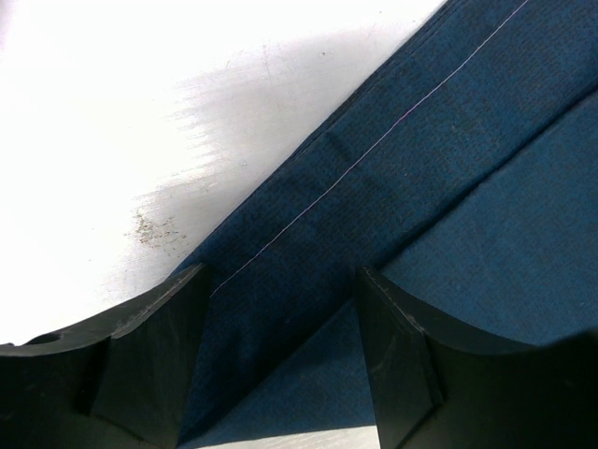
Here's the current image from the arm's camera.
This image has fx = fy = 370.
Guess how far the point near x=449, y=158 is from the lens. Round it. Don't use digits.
fifteen centimetres
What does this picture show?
Two dark gripper fingers are over a folded piece of dark blue fabric lying on a pale surface with a small brownish smudge.
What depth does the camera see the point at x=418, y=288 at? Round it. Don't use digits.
sixteen centimetres
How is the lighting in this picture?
The pale surface at the upper left is very bright, while the lower part of the picture is much darker.
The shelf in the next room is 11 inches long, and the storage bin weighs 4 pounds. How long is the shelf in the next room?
11 inches
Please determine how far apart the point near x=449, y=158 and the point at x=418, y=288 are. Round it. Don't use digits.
six centimetres
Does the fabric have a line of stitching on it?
Yes, a thin, pale line of stitching runs along it.
